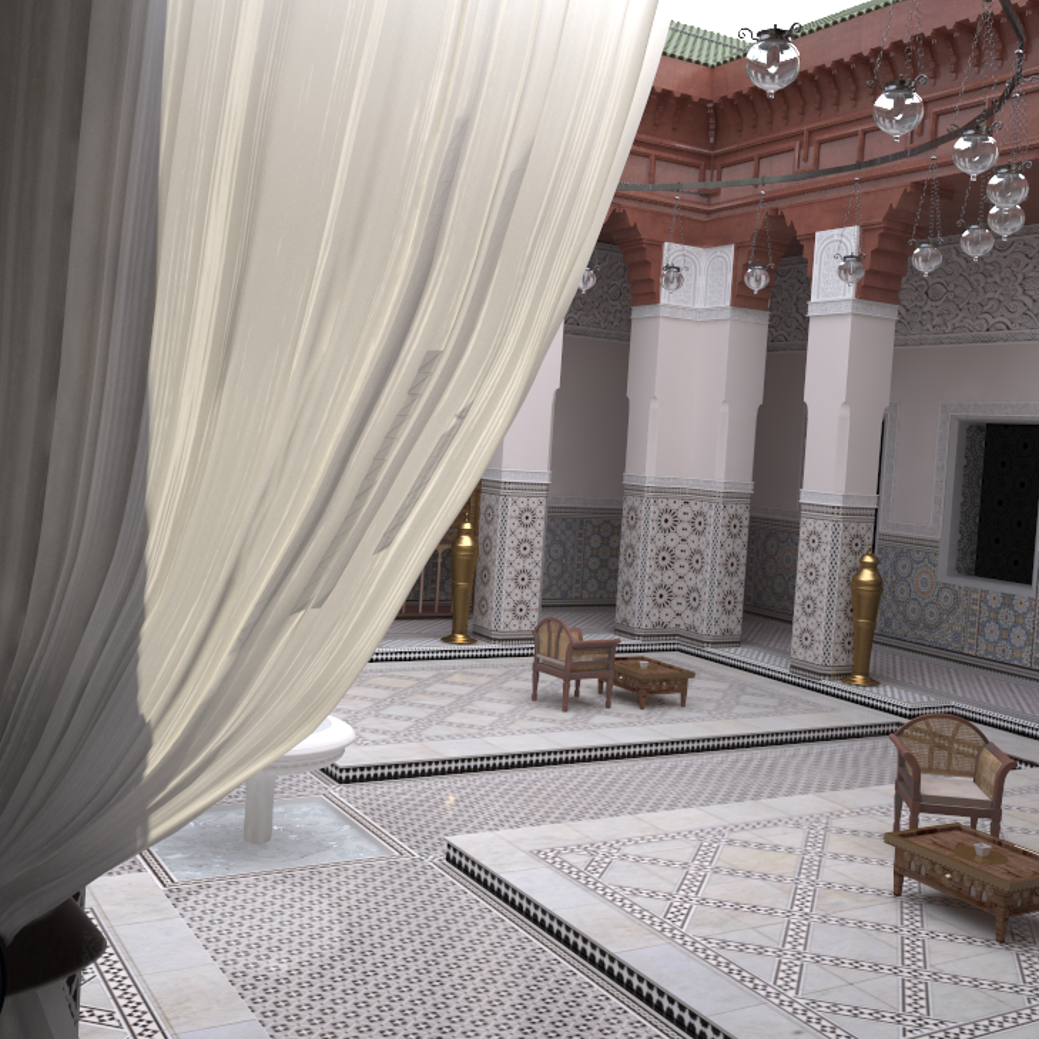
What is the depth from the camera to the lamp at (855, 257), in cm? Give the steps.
Opposite edges: (855, 174), (854, 285)
True size parallel to the image plane ≈ 32.8 cm
Size in the image = sqrt((855 - 854)^2 + (285 - 174)^2) = 111 px
Focal length ≈ 1260 px
Distance = focal length * true size / size in the image = 1260 * 32.8 / 111 = 372.3 cm
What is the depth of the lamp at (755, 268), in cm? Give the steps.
Opposite edges: (764, 184), (745, 285)
True size parallel to the image plane ≈ 32.6 cm
Size in the image = sqrt((764 - 745)^2 + (285 - 184)^2) = 103 px
Distance = focal length * true size / size in the image = 1260 * 32.6 / 103 = 398.8 cm
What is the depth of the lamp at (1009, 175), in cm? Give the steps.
Opposite edges: (1020, 87), (1003, 243)
True size parallel to the image plane ≈ 34.8 cm
Size in the image = sqrt((1020 - 1003)^2 + (243 - 87)^2) = 157 px
Distance = focal length * true size / size in the image = 1260 * 34.8 / 157 = 279.3 cm
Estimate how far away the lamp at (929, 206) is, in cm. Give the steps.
Opposite edges: (934, 151), (929, 274)
True size parallel to the image plane ≈ 33.5 cm
Size in the image = sqrt((934 - 929)^2 + (274 - 151)^2) = 123 px
Distance = focal length * true size / size in the image = 1260 * 33.5 / 123 = 343.2 cm
